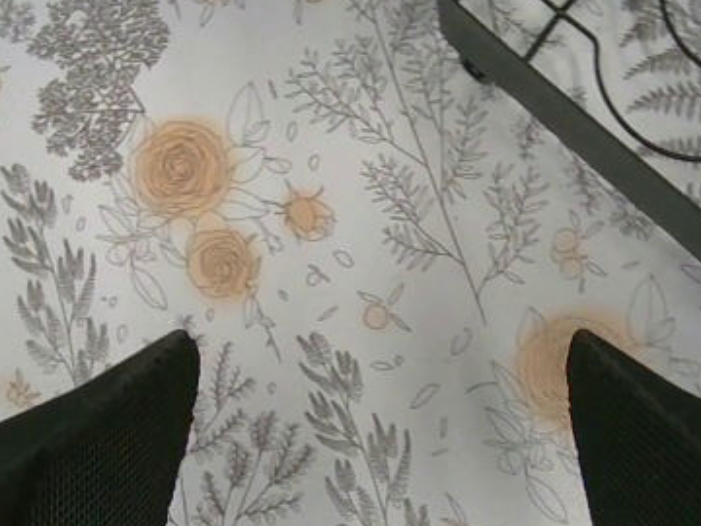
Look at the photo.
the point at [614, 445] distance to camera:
11.5 centimeters.
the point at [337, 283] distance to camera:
29.6 centimeters.
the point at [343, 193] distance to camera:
29.8 centimeters.
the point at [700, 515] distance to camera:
8.3 centimeters.
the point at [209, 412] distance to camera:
29.9 centimeters.
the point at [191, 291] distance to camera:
30.4 centimeters.
